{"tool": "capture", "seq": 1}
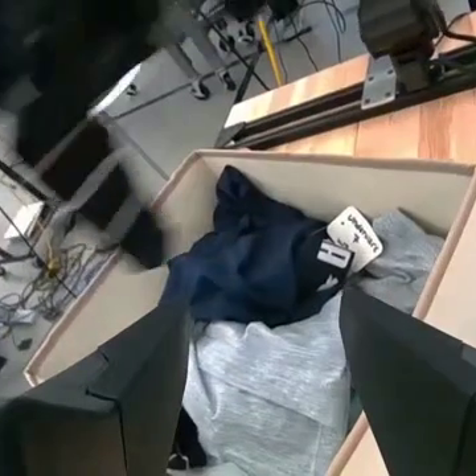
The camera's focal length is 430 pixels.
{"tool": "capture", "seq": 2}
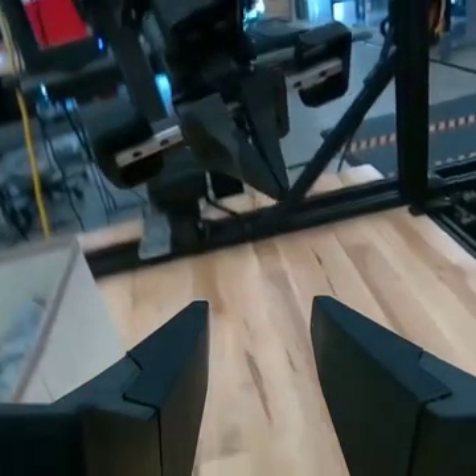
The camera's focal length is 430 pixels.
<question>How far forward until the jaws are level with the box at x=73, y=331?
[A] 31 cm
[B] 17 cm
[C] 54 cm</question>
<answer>B</answer>
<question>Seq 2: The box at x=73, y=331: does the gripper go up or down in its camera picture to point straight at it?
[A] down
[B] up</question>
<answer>A</answer>
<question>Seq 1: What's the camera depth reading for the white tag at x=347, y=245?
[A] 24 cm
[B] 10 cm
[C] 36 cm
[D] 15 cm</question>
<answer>C</answer>
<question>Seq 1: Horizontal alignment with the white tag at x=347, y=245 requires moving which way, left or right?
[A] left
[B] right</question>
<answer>B</answer>
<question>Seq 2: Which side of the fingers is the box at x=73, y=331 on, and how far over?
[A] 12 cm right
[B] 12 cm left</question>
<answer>B</answer>
